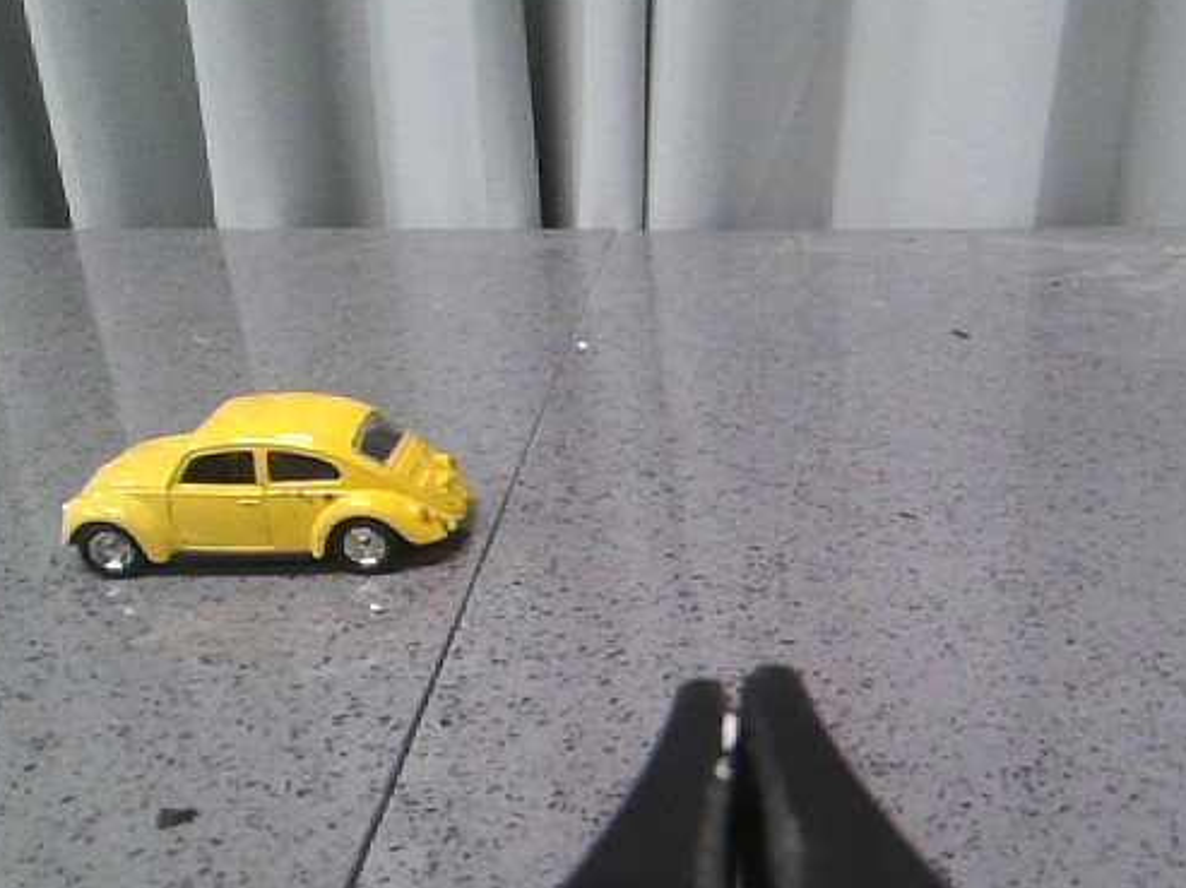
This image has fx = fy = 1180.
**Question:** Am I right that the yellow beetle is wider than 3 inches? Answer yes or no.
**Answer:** no

